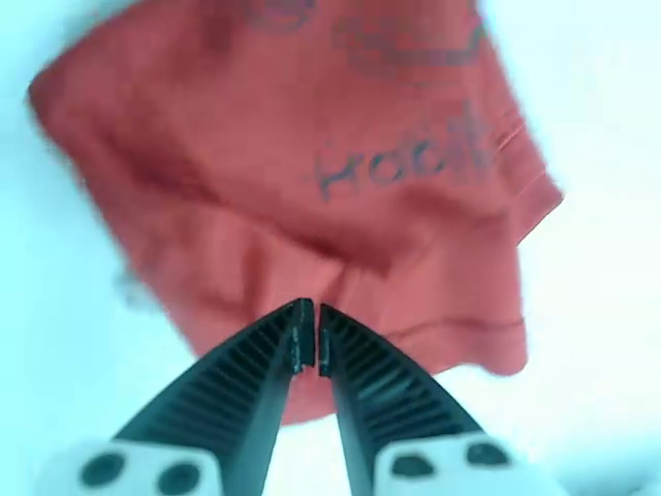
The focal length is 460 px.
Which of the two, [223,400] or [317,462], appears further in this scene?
[317,462]

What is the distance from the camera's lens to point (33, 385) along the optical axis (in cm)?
20.5

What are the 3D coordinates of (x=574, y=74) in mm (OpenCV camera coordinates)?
(92, -69, 185)

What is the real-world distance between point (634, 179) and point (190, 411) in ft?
0.652

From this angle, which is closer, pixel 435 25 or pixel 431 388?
pixel 431 388

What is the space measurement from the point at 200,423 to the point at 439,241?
0.448 feet

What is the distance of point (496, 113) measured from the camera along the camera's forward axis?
183mm

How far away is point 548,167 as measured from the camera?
19.5 centimetres

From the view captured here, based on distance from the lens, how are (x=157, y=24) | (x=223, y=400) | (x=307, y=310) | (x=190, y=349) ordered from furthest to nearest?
(x=190, y=349), (x=157, y=24), (x=307, y=310), (x=223, y=400)

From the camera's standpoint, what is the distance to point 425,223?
194mm

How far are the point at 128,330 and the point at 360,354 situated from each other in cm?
13.5

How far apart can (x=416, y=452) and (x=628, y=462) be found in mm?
228

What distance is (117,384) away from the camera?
0.208 meters

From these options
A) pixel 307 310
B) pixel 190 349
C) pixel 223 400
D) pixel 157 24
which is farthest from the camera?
pixel 190 349

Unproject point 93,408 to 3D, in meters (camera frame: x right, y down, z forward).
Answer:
(-0.111, 0.072, 0.210)

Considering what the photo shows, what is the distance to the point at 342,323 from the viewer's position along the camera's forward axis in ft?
0.400

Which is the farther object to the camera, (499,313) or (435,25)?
(499,313)

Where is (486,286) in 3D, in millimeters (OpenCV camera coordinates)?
(64, 17, 205)

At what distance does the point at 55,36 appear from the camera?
0.550ft

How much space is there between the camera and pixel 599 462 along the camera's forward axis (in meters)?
0.241

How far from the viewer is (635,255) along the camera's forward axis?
0.687ft

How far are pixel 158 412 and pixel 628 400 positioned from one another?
0.232 metres

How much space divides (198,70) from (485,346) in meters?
0.167
